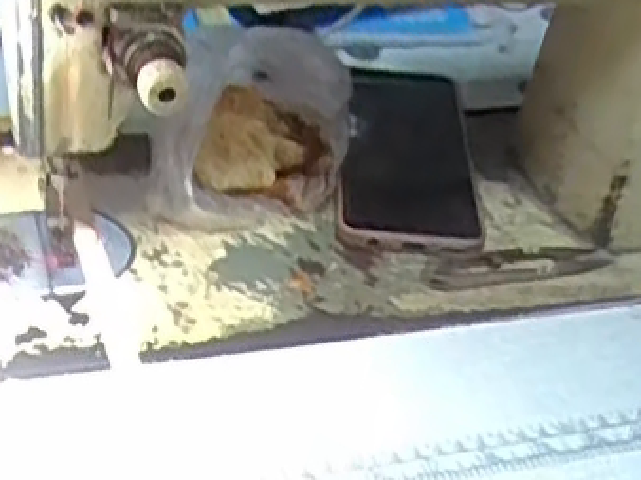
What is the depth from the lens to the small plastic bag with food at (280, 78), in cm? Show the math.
Opposite edges: (149, 129), (349, 129)
Physical size parallel to the image plane ~ 10.1 cm
Size in pixels = 349 - 149 = 200 px
Focal length ~ 1090 px
Depth = focal length * physical size / size in pixels = 1090 * 10.1 / 200 = 55.0 cm
